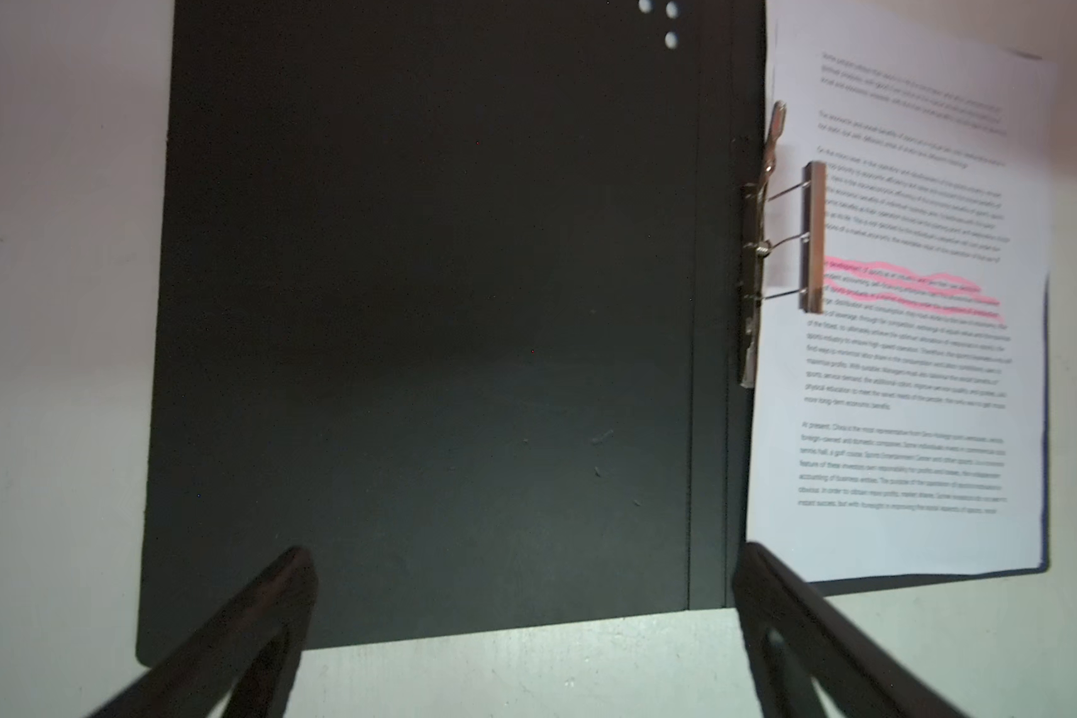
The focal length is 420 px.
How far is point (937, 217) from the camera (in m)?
0.255
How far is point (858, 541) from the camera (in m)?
0.234
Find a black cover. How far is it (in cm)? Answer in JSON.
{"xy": [448, 397], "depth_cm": 18.9}
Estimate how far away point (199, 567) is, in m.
0.167
